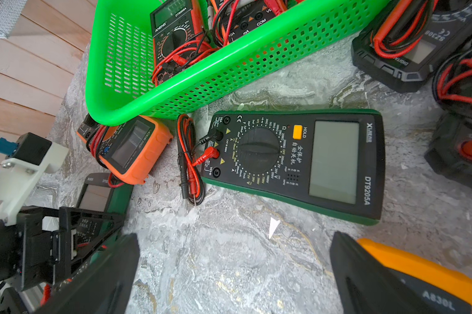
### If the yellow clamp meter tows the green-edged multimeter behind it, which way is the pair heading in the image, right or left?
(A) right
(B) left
A

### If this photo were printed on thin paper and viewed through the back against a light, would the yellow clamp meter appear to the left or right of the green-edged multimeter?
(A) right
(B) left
B

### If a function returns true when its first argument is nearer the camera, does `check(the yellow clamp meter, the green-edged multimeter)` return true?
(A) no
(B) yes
B

